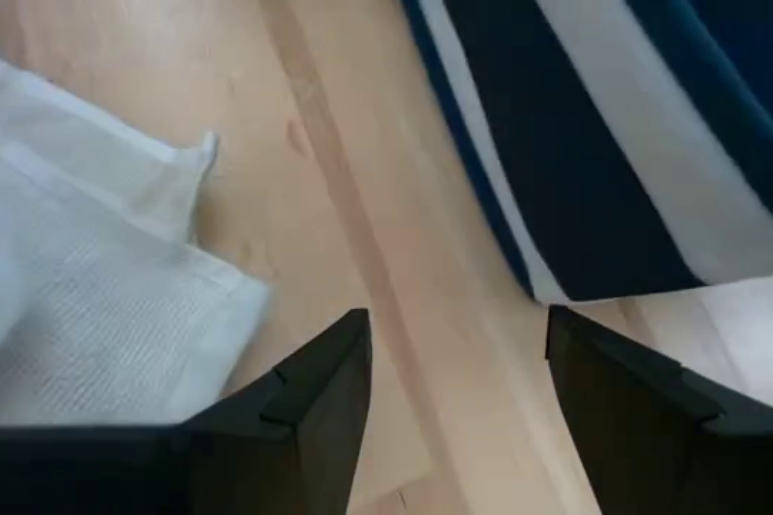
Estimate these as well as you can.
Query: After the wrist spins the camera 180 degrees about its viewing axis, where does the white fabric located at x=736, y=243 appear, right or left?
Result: Left.
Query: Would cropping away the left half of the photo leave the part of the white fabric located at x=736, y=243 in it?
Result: Yes.
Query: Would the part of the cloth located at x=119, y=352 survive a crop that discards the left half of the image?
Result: No.
